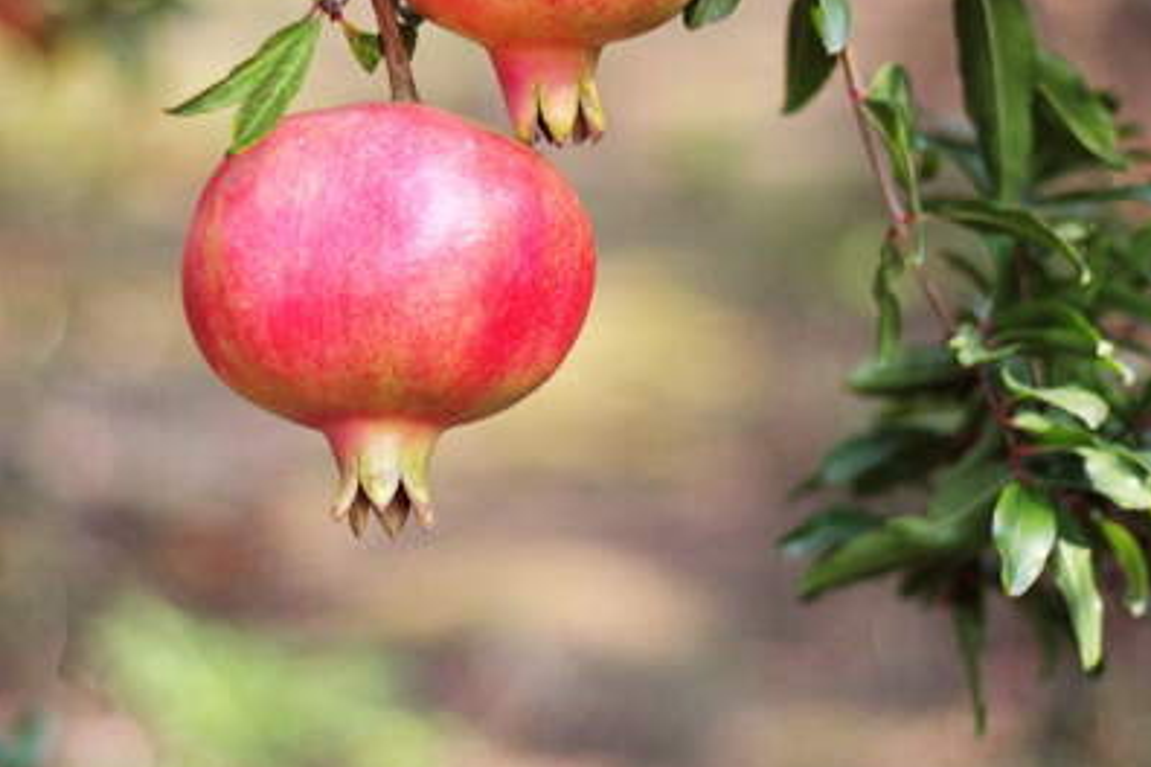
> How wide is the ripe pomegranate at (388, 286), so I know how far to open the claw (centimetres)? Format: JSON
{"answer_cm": 8.0}
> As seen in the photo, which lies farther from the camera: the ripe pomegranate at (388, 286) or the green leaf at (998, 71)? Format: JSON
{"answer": "green leaf"}
